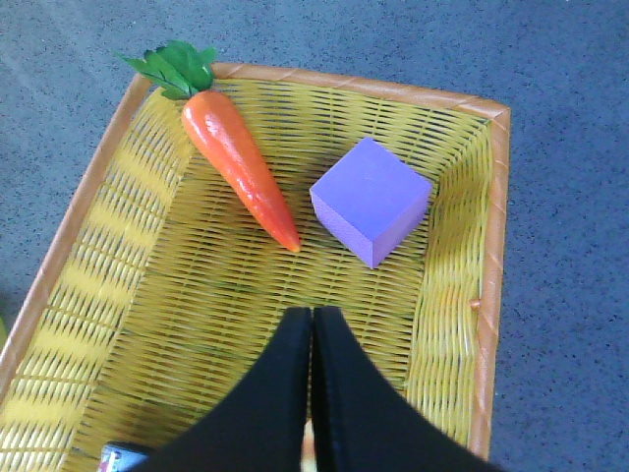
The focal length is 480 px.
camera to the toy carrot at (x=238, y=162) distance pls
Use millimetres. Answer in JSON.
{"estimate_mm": 366}
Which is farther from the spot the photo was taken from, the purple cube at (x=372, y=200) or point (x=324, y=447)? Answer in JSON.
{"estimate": "purple cube at (x=372, y=200)"}
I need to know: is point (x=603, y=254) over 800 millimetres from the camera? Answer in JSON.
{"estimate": false}
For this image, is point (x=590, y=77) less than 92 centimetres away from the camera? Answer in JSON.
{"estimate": true}
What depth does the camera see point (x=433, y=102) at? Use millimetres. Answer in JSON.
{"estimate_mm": 359}
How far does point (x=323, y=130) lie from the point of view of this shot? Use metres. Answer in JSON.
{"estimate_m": 0.396}
